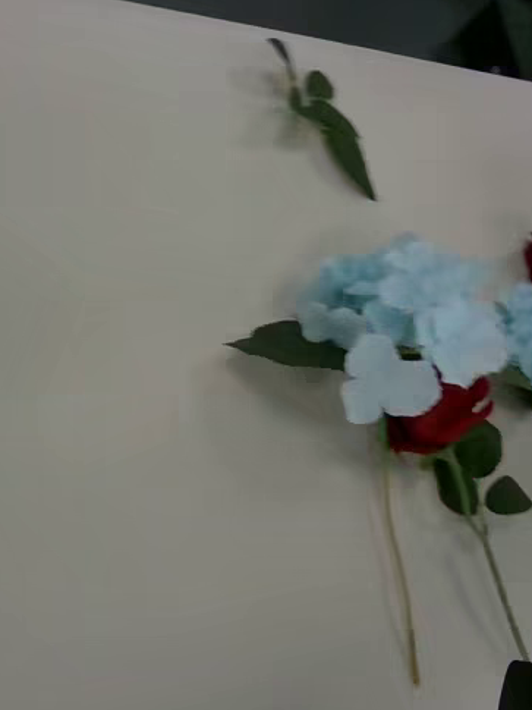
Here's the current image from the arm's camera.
Please tell me the depth of pixel (330,564) as seen from the camera.
A: 3.2 inches
B: 1.5 inches
C: 15.3 inches
D: 7.0 inches
C
the depth at pixel (35,411)?
A: 3.6 inches
B: 12.5 inches
C: 8.2 inches
D: 5.4 inches
B
Estimate depth: pixel (349,665).
A: 9.7 inches
B: 14.6 inches
B
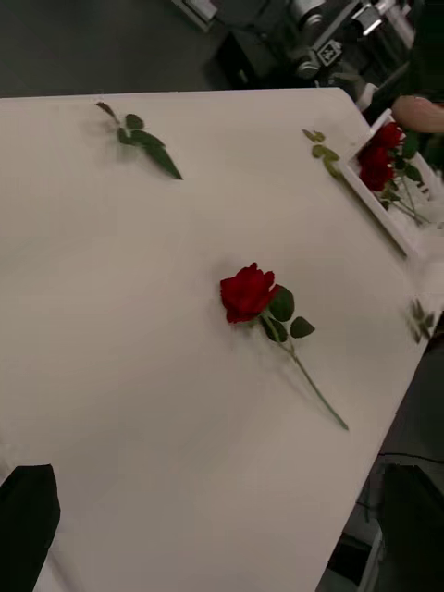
Please tell me the depth of pixel (392,54) as seen from the camera.
A: 124.1 inches
B: 70.0 inches
A
the depth at pixel (389,35)?
A: 175.8 inches
B: 383.4 inches
C: 119.0 inches
D: 259.6 inches
C
Estimate depth: pixel (383,140).
A: 71.3 inches
B: 38.3 inches
B
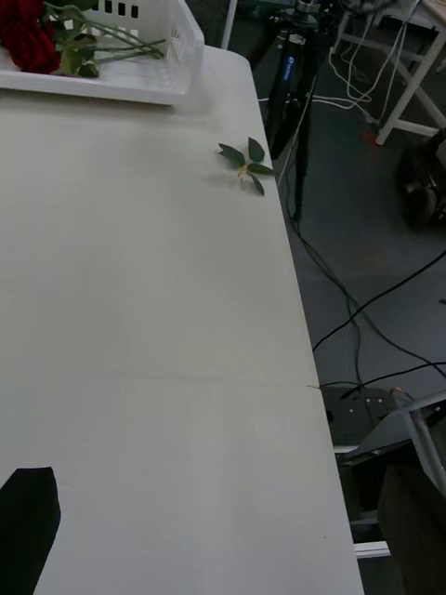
Please tell me the depth of pixel (384,178) as seen from the camera.
A: 88.6 inches
B: 54.1 inches
A
the depth at pixel (85,106)?
A: 23.6 inches
B: 42.0 inches
C: 13.2 inches
A
Estimate depth: pixel (360,205).
A: 114.8 inches
B: 78.9 inches
C: 54.2 inches
B
